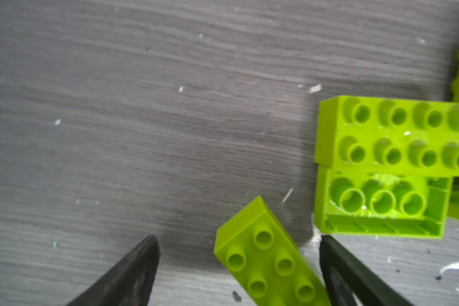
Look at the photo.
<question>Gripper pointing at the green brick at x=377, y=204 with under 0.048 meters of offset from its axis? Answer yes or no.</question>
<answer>no</answer>
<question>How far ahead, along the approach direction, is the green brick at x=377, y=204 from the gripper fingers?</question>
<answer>~8 millimeters</answer>
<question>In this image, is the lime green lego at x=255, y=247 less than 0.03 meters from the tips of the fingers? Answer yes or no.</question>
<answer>yes</answer>
